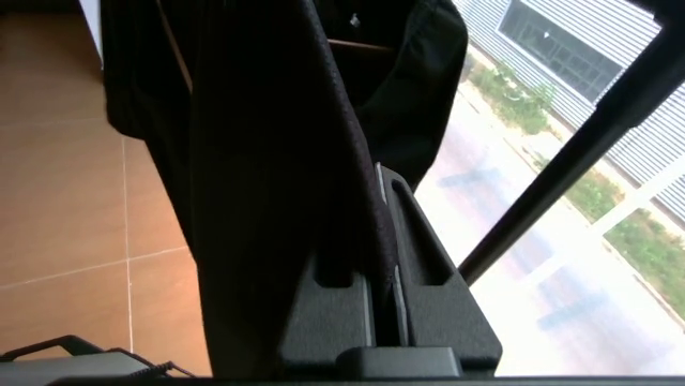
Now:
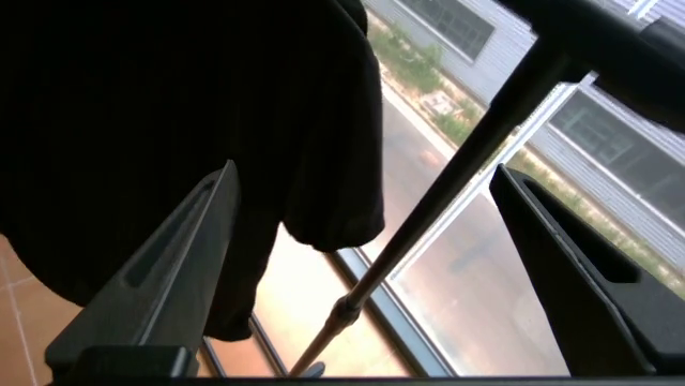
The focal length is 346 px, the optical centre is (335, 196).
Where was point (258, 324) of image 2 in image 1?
hidden
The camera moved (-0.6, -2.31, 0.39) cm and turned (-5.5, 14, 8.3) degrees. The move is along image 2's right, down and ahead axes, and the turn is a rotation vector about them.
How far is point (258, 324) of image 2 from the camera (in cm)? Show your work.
Same point in image 1: hidden, so can't triangulate
Estimated depth: about 113.6 cm
